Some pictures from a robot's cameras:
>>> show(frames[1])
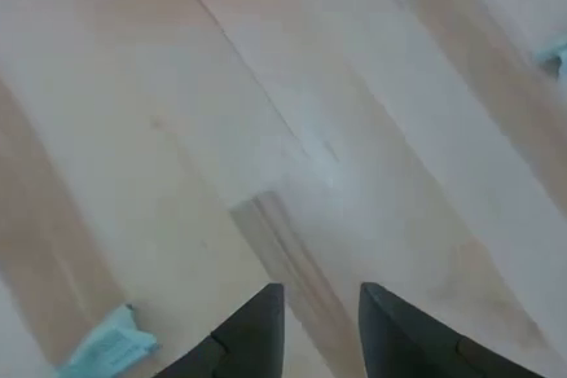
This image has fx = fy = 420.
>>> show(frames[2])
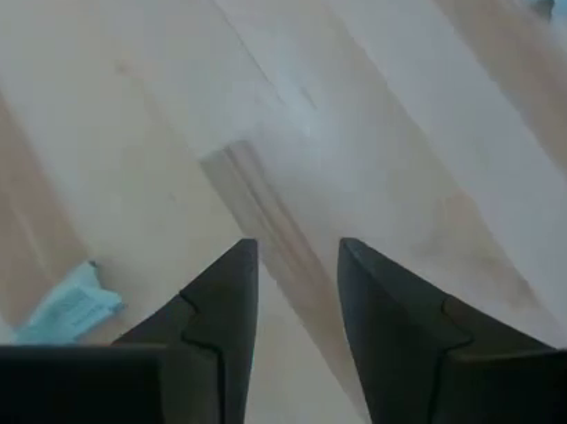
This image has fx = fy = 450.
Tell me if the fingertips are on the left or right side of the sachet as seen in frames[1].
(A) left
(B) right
B
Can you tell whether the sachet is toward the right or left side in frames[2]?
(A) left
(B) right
A
